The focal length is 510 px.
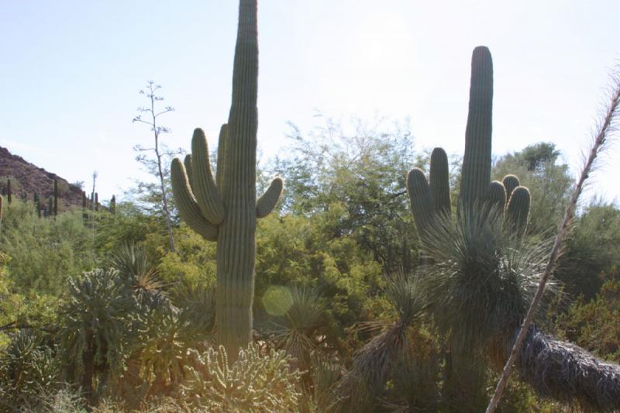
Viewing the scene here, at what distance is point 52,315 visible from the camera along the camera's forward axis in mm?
7703

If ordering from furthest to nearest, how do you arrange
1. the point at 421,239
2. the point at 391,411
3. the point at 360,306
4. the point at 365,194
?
the point at 365,194, the point at 360,306, the point at 421,239, the point at 391,411

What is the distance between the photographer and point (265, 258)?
978 centimetres

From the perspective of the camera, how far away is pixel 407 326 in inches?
293

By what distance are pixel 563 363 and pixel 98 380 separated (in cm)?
578

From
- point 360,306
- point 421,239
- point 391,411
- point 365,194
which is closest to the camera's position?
point 391,411

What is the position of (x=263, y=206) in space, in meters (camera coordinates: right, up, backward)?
(-0.70, 0.00, -7.84)

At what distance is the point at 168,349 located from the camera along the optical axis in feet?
23.2

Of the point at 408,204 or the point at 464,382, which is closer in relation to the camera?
the point at 464,382

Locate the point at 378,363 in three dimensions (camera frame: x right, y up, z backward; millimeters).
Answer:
(940, -2145, -7055)

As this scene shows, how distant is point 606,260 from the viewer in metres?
13.3

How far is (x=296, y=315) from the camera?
8.30 meters

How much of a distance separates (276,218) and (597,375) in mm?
6999

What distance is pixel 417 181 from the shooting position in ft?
26.5

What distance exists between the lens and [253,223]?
754cm

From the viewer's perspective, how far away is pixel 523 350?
19.0 feet

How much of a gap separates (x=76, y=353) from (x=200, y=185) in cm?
267

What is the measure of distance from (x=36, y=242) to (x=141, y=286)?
13.6 meters

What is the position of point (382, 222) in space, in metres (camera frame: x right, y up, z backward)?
(1.82, -0.41, -12.91)

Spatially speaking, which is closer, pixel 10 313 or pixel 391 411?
pixel 391 411

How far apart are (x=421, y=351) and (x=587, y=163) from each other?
497cm

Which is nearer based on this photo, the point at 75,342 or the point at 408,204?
the point at 75,342

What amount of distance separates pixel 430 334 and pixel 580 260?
7.45m
